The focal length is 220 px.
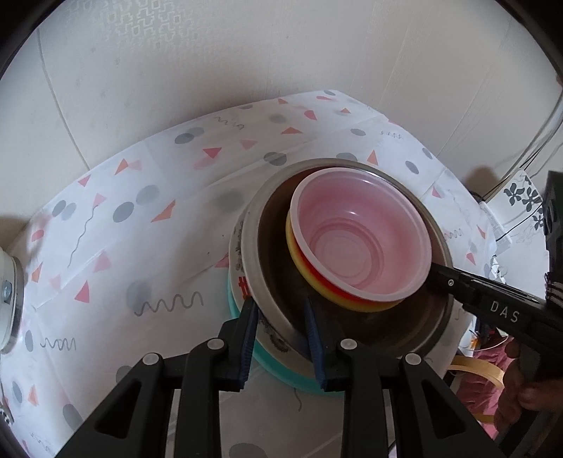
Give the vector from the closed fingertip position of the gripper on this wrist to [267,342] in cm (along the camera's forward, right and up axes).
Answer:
(0.1, -0.8, -2.9)

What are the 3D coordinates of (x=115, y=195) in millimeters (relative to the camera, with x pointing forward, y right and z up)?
(210, -209, 64)

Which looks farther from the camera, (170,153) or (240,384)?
(170,153)

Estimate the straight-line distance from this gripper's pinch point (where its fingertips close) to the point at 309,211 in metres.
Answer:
0.070

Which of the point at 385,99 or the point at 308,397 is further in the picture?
the point at 385,99

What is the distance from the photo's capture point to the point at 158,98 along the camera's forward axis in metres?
0.241

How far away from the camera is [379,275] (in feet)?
0.519

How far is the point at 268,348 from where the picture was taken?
13.0 cm

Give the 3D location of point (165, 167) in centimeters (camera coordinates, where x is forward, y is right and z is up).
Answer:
(23.9, -14.9, 10.1)

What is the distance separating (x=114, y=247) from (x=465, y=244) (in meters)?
0.476

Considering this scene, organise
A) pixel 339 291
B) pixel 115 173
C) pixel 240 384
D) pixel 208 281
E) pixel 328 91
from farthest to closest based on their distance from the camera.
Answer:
1. pixel 328 91
2. pixel 115 173
3. pixel 208 281
4. pixel 339 291
5. pixel 240 384

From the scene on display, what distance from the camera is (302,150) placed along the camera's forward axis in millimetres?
281

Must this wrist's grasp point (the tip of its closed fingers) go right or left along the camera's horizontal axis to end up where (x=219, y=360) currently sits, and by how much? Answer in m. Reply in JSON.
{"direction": "left", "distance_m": 0.023}

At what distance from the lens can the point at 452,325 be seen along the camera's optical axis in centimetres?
18.5

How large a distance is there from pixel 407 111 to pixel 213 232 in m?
1.067

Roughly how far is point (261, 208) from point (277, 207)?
1.3 centimetres

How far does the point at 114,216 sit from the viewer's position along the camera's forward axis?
0.196m

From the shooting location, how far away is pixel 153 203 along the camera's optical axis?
0.210 m

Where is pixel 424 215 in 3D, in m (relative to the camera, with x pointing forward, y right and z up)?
(0.164, 0.133, 0.028)

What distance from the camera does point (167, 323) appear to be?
6.12 inches

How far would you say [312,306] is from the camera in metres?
0.104

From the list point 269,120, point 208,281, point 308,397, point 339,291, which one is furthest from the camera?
point 269,120

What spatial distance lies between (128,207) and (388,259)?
275mm

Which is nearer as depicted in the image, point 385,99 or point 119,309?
point 119,309

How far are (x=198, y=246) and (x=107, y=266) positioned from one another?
0.105m

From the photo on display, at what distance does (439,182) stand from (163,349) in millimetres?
477

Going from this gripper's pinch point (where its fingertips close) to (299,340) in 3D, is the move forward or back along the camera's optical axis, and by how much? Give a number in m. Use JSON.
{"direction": "back", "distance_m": 0.026}
